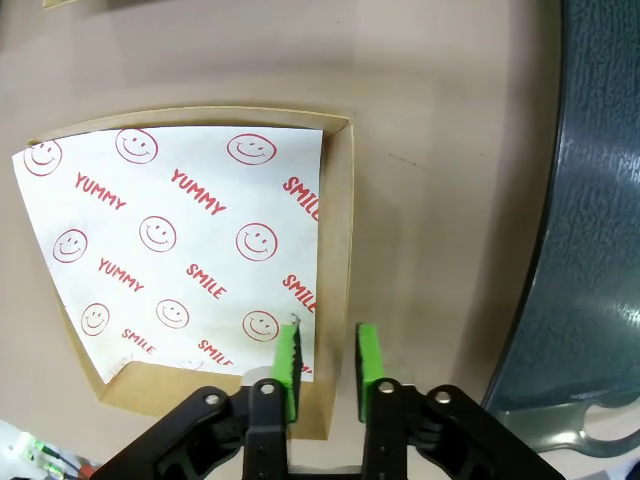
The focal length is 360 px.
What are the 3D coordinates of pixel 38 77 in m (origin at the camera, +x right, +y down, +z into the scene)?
(-0.141, -0.085, 0.126)

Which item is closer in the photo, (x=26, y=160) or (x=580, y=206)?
(x=26, y=160)

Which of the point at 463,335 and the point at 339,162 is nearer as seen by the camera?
the point at 339,162

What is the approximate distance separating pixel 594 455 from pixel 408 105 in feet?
0.824

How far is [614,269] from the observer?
0.474 ft

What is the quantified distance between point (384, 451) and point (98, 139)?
14.4 centimetres

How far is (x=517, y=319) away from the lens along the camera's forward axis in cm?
15.7

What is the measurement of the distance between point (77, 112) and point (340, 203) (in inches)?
5.09

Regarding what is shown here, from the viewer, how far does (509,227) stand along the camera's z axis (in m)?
0.146

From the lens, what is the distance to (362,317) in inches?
6.55

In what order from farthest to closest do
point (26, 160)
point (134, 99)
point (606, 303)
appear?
point (606, 303) > point (134, 99) > point (26, 160)

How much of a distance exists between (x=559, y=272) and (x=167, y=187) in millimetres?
179

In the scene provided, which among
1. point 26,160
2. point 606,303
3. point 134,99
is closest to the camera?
point 26,160

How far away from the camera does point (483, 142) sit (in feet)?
0.437

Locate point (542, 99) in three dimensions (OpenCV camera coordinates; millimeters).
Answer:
(93, -62, 123)

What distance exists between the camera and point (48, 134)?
0.450ft

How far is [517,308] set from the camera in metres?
0.158

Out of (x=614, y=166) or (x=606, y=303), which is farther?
(x=606, y=303)

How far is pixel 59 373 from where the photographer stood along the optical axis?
0.200 m

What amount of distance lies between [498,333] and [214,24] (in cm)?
19.3

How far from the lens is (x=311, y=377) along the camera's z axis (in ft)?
0.593

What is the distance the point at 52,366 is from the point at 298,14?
0.866 ft

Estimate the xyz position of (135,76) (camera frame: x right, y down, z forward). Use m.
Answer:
(-0.079, -0.073, 0.128)
